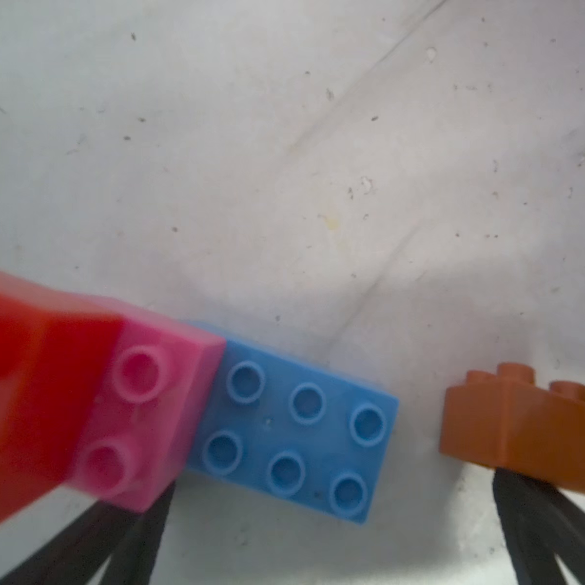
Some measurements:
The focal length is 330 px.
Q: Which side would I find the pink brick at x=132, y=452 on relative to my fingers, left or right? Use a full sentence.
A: The lateral correction needed for the pink brick at x=132, y=452 is to the left.
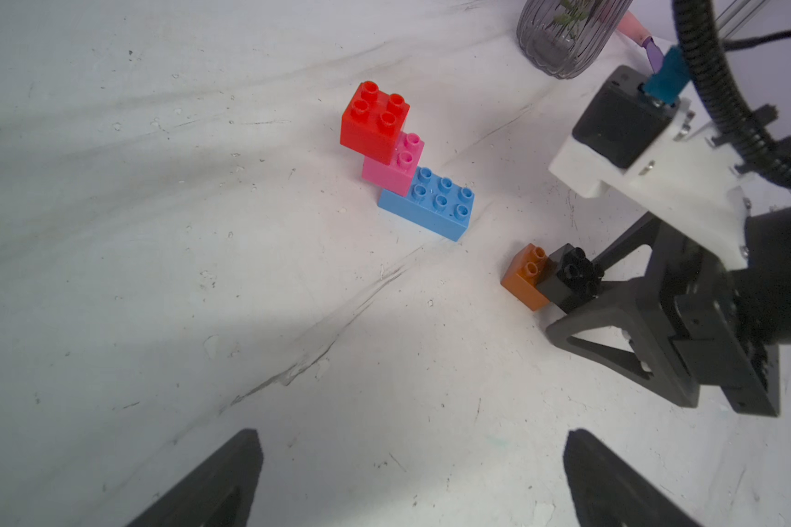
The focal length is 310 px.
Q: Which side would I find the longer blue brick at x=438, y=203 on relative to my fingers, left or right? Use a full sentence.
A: The lateral correction needed for the longer blue brick at x=438, y=203 is to the right.
